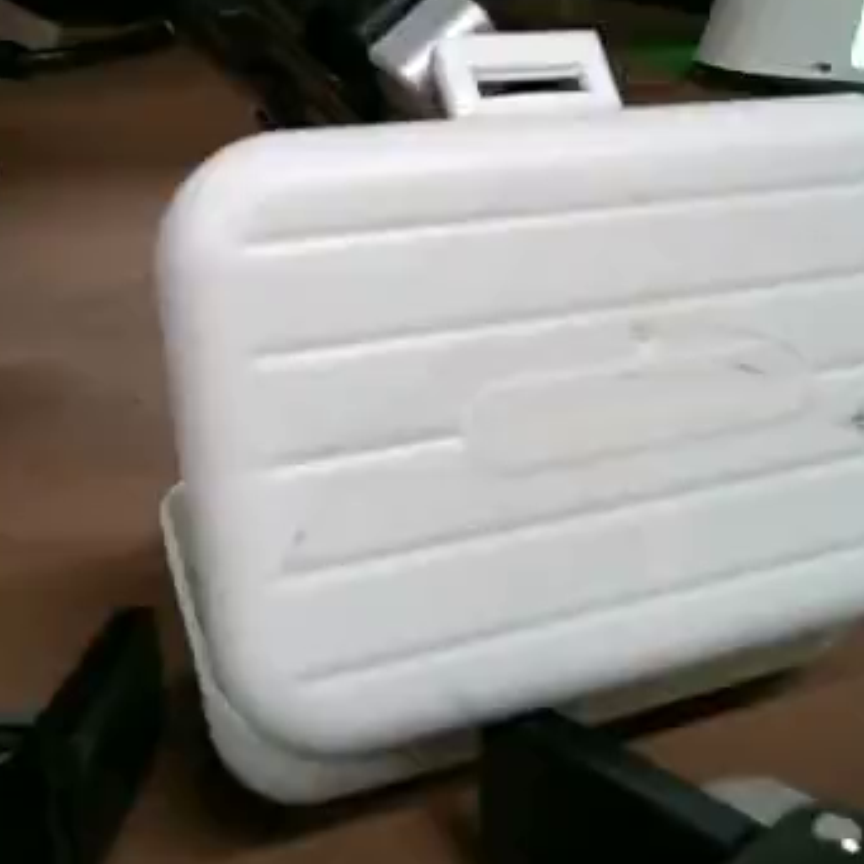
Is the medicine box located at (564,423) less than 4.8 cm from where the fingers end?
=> No
